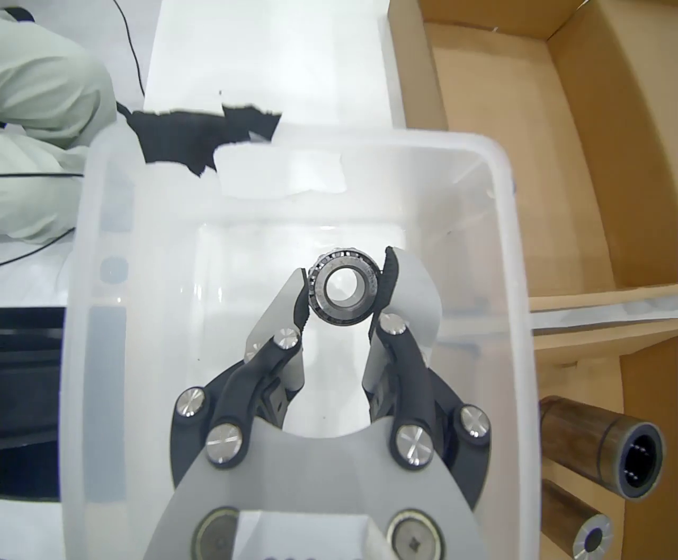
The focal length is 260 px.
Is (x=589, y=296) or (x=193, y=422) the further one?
(x=589, y=296)

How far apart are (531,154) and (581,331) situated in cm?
18.4

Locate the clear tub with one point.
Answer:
(501, 159)

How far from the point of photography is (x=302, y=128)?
0.12 metres

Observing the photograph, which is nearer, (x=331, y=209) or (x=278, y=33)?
(x=331, y=209)

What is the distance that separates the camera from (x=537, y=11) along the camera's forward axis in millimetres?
236

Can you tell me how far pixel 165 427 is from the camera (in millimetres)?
172

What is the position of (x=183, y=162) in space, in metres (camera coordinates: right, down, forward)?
(-0.077, -0.055, 0.128)

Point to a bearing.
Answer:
[343,288]

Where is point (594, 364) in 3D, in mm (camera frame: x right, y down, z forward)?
(233, 85, 206)

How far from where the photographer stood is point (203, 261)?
0.636 ft

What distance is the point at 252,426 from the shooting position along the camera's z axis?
6.3cm

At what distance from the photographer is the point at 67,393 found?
8.9 cm

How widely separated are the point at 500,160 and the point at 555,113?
0.756 ft

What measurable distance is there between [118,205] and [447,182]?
177 mm

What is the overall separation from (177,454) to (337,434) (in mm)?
149

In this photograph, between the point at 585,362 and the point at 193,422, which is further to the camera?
the point at 585,362

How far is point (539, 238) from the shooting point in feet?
0.73

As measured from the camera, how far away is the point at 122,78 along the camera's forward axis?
81.6 centimetres
